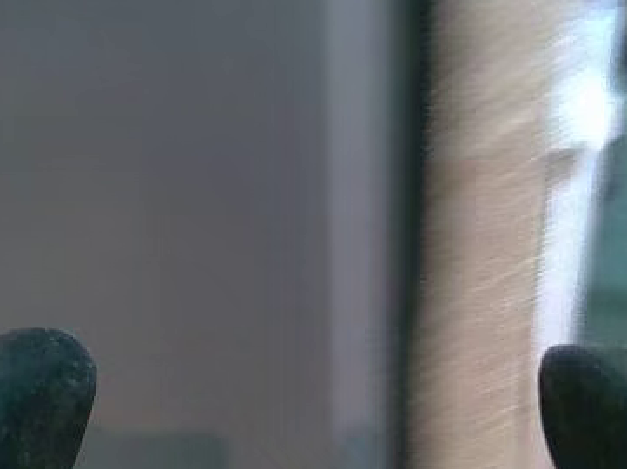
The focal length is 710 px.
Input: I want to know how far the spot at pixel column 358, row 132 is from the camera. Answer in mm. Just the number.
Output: 147
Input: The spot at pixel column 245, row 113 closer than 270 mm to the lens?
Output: Yes.
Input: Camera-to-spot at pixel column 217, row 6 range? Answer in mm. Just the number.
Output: 146
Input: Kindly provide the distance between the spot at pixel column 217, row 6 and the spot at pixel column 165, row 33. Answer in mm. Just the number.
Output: 13
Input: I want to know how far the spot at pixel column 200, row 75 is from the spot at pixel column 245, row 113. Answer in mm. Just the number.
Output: 12
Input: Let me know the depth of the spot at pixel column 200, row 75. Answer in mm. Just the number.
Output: 152
